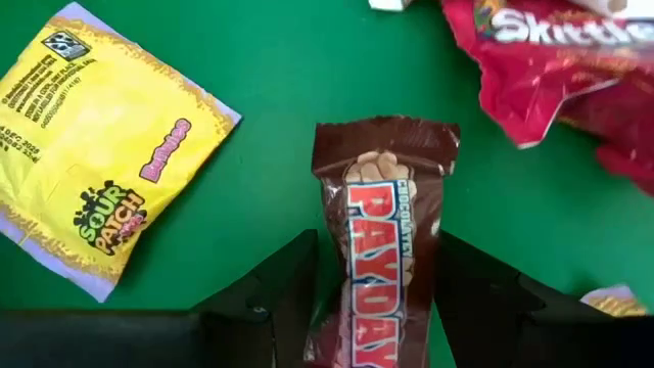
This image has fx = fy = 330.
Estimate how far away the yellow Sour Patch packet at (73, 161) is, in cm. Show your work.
Real size ≈ 7.9 cm
Opposite edges: (14, 240), (153, 56)
Size in pixels = √((153 − 14)² + (240 − 56)²) = 231 px
Depth = focal length × real size / size in pixels = 330 × 7.9 / 231 = 11.3 cm
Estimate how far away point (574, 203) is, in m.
0.112
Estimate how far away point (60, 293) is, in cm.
11.9
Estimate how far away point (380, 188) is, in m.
0.086
